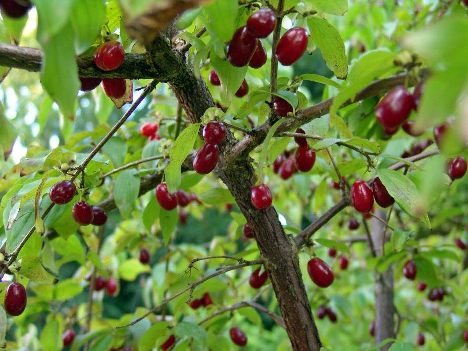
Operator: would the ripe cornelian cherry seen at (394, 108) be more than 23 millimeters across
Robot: No
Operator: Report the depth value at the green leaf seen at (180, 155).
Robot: Approx. 30.0 centimeters
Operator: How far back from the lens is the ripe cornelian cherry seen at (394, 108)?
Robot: Approx. 21.5 centimeters
